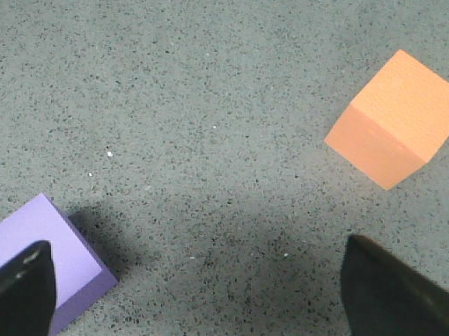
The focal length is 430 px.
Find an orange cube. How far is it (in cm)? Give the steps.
Position in the image: (390, 131)
Endpoints: (360, 170), (435, 73)
Size in the image = √((435 - 360)² + (170 - 73)²) = 123 px
True size ≈ 8.4 cm
Distance = focal length · true size / size in the image = 430 · 8.4 / 123 = 29.4 cm
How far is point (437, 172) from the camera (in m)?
0.334
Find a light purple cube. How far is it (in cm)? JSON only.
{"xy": [83, 277], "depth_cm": 23.9}
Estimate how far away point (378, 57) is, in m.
0.372
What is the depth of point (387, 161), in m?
0.299
